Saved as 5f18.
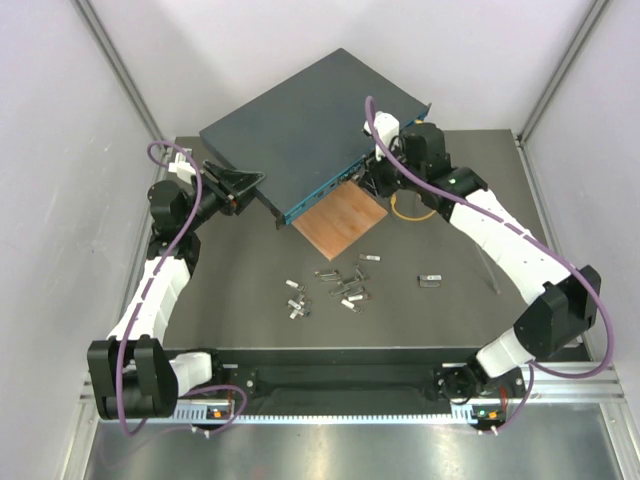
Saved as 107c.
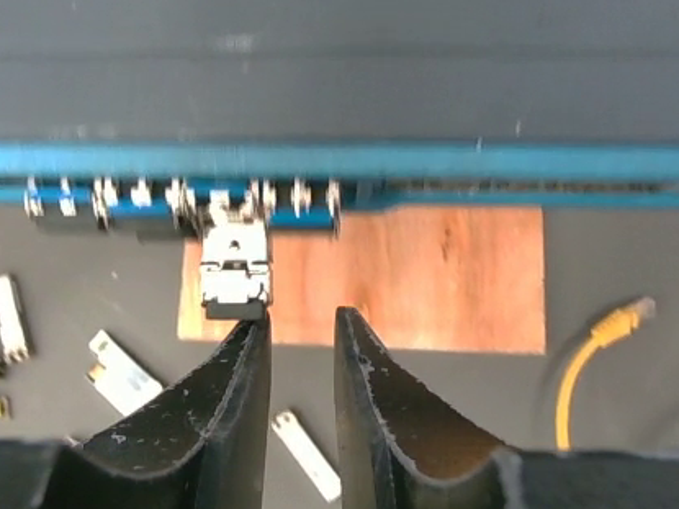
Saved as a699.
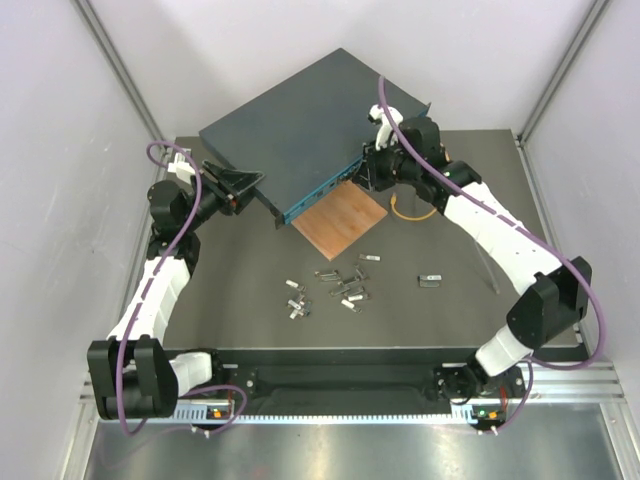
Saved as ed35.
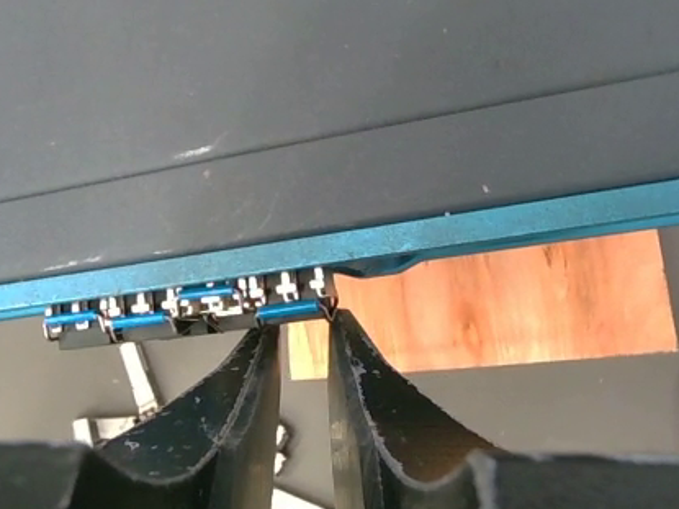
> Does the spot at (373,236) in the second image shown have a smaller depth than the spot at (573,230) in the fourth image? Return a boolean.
False
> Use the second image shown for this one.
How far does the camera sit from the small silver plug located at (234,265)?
0.126 m
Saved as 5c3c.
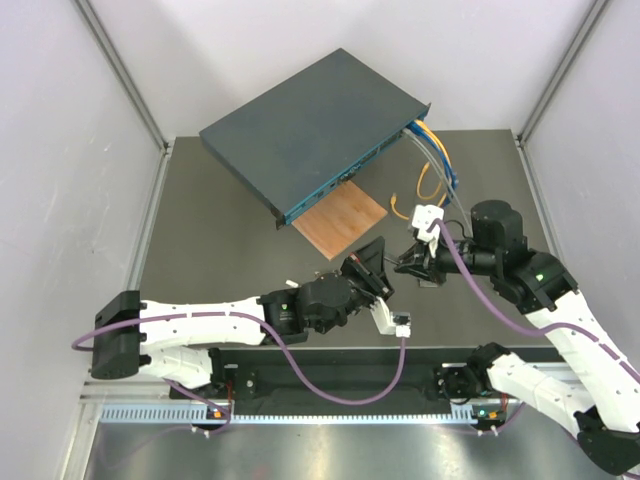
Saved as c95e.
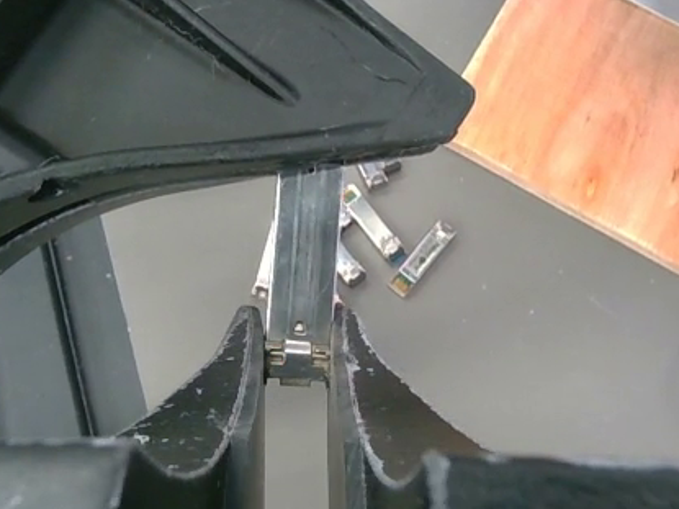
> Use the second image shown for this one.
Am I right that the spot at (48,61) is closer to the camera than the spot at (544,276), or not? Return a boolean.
True
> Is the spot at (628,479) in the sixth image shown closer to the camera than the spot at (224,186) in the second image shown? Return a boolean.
True
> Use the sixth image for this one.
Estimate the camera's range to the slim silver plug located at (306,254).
0.129 m
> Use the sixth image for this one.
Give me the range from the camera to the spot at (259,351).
0.114 m
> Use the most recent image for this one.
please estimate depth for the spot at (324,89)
0.123 m
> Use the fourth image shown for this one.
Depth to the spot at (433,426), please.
0.083 m
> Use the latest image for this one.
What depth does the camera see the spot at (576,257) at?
0.435 m
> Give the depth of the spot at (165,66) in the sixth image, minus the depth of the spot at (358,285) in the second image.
-0.276 m
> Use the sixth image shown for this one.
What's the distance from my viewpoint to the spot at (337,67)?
0.123 m
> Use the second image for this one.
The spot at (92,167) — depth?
0.107 m
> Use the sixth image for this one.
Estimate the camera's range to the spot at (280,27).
0.121 m
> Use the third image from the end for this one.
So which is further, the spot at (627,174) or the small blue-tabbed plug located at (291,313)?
The small blue-tabbed plug located at (291,313)
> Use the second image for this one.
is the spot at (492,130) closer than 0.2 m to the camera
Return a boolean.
True
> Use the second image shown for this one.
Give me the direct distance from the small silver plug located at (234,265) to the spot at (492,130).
0.055 m
